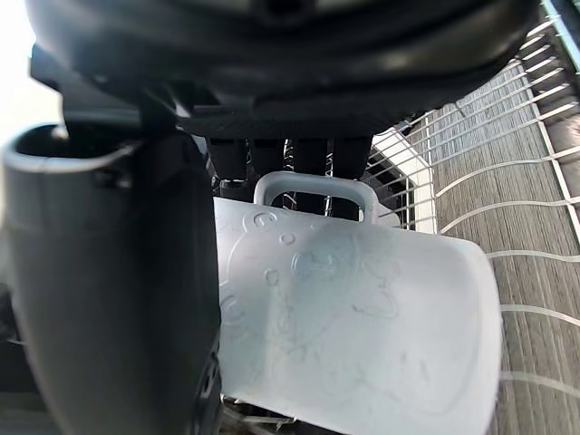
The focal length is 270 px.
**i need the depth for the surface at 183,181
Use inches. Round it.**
around 2 in

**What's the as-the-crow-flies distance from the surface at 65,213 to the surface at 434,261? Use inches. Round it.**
around 3 in

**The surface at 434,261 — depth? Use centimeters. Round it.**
around 8 cm

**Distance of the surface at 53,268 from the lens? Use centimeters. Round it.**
around 4 cm

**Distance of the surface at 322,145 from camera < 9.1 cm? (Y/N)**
N

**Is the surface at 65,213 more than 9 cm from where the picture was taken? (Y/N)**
N

